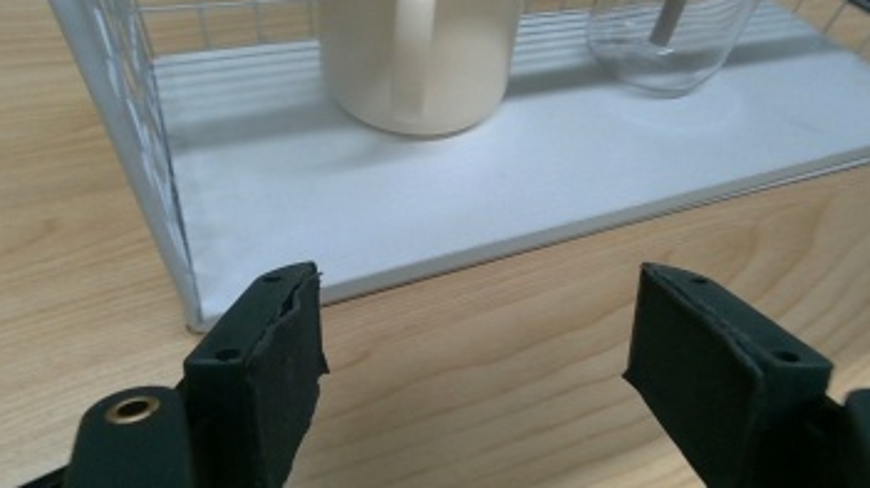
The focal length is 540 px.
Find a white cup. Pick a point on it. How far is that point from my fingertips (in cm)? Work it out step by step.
Where the fingertips would meet: pixel (469, 306), depth ~ 11.4 cm
White cup: pixel (417, 28), depth ~ 16.2 cm
Forward = object depth - fingertip depth = 16.2 - 11.4 = 4.8 cm
Right of the fingertips ~ -1.2 cm
Down from the fingertips ~ -8.0 cm
Distance = sqrt(forward**2 + right**2 + down**2) = sqrt(4.8**2 + (-1.2)**2 + (-8.0)**2) = 9.4 cm
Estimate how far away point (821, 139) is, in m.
0.265
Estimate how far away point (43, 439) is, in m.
0.155
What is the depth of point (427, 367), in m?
0.183
